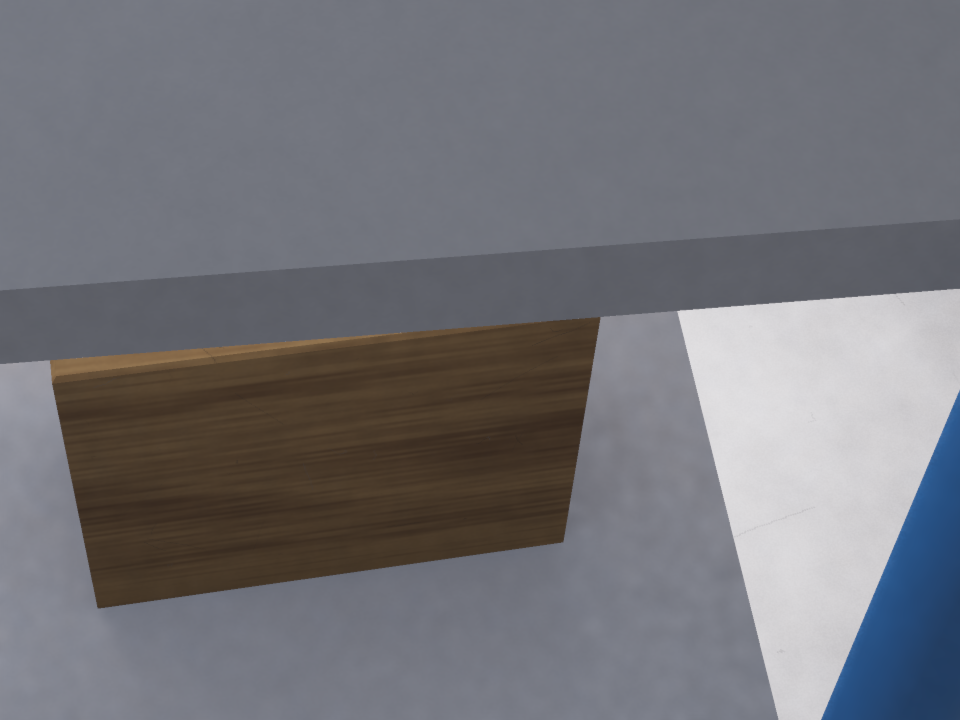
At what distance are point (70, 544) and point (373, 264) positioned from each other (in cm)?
20.3

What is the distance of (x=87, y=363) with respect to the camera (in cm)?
32.1

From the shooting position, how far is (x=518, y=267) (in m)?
0.204

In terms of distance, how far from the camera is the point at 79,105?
211 mm

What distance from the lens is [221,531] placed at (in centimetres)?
36.4

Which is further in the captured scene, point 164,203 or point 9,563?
point 9,563

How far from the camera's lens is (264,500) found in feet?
1.177

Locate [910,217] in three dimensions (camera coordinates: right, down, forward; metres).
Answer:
(0.045, -0.015, 0.208)

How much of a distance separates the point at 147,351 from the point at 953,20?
3.82 inches

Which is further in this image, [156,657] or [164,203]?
[156,657]

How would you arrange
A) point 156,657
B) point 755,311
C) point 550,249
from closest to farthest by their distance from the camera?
point 550,249 → point 156,657 → point 755,311

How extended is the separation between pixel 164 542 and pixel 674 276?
17.8 centimetres

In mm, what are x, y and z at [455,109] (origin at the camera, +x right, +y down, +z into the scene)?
(-3, -27, 213)

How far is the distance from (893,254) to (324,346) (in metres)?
0.134

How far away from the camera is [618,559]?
15.39 inches

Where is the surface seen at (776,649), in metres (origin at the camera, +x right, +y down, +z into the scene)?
(0.119, 0.116, 0.803)

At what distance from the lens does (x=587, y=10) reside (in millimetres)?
223

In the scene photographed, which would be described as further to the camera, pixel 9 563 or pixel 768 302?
pixel 9 563

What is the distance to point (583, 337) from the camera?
337 mm

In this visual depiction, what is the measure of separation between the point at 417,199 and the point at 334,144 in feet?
0.037

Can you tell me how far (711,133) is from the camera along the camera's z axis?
213 mm

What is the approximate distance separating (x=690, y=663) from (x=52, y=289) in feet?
0.685

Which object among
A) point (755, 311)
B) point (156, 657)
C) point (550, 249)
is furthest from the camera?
point (755, 311)
